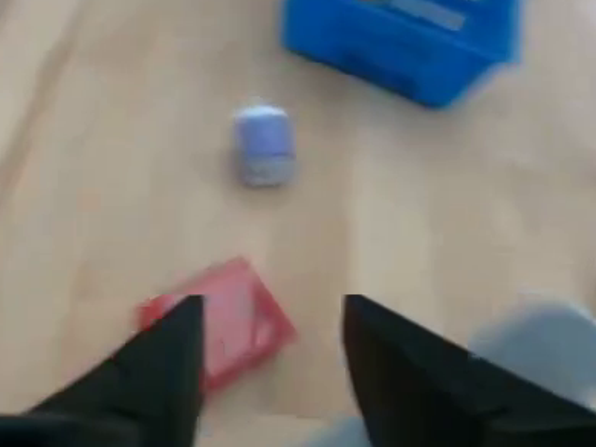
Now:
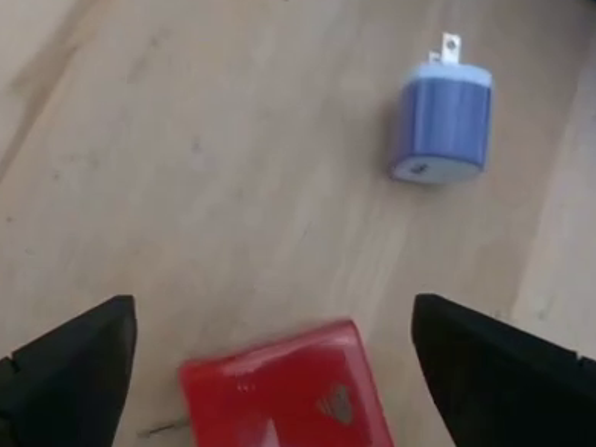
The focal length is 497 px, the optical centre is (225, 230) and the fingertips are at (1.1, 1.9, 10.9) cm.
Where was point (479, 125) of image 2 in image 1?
[284, 136]
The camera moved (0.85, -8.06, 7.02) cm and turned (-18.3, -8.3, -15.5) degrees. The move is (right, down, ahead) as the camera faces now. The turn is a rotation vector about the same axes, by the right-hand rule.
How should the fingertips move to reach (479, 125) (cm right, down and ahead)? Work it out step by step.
In image 1: (284, 136)
Lens distortion: small
Without the rotation = (284, 136) rotated by (18.3, 8.3, 15.5) degrees = (421, -16)
Disparity in y = -16 - 125 = -141 px
Pixels from centre = -16 - 230 = -246 px
Depth = (focal length · move down - pixels from centre · move ahead) / disparity = (497 · (-8.06) - (-246) · 7.02) / (-141) = (-4005.82 - (-1726.92)) / (-141) = -2278.9 / (-141) = 16.2 cm
Right of the camera = (x - centre x) · depth / focal length = (479 - 225) · 16.2 / 497 = 8.3 cm
Down from the camera = (y - centre y) · depth / focal length = (125 - 230) · 16.2 / 497 = -3.4 cm
Offset = (right, down, depth) - fingertips = (8.3, -3.4, 16.2) - (1.1, 1.9, 10.9) = (7.2, -5.3, 5.3) cm
Is that point where the fingertips would close? no
